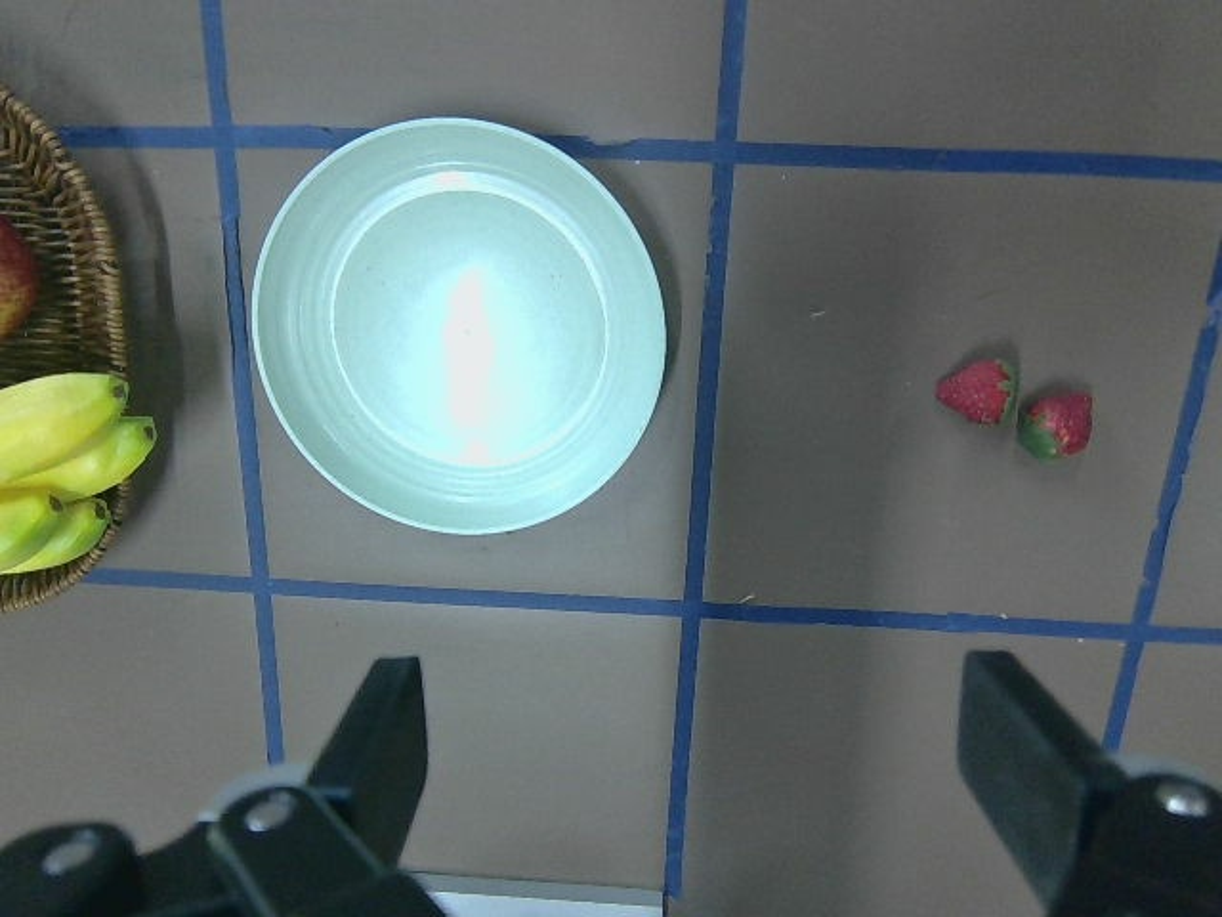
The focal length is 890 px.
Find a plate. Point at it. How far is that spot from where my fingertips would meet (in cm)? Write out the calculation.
Where the fingertips would meet: pixel (690, 672), depth ≈ 15.9 cm
Plate: pixel (461, 325), depth ≈ 43.9 cm
Forward = object depth - fingertip depth = 43.9 - 15.9 = 28.0 cm
Right of the fingertips ≈ -9.3 cm
Down from the fingertips ≈ -10.2 cm
Total distance = sqrt(forward^2 + right^2 + down^2) = sqrt(28.0^2 + (-9.3)^2 + (-10.2)^2) = 31.2 cm
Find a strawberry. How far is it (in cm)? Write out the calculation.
Pixel: (982, 390)
Edge pixels: (936, 392), (1014, 392)
Apparent size = 1014 - 936 = 78 px
True size ≈ 3.5 cm
Depth = focal length * true size / apparent size = 890 * 3.5 / 78 = 39.9 cm
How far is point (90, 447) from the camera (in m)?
0.388
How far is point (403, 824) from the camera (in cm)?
13.1
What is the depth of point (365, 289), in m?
0.434
